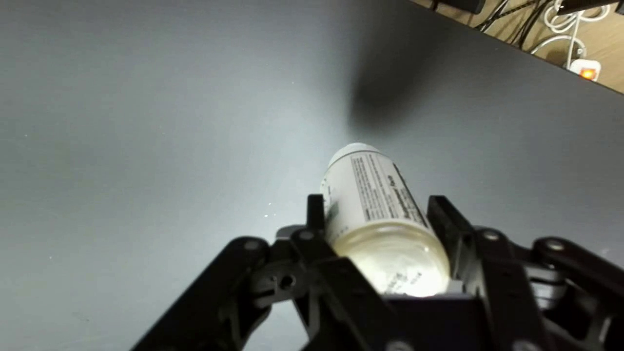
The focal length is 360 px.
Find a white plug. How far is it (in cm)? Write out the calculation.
Position in the image: (581, 66)
Edge pixels: (573, 60), (599, 73)
Span in the image = sqrt((599 - 573)^2 + (73 - 60)^2) = 29 px
Physical span ≈ 9.1 cm
Distance = focal length * physical span / span in the image = 360 * 9.1 / 29 = 113.0 cm
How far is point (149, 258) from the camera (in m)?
0.37
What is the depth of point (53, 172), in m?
0.35
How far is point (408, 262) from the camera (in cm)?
13.3
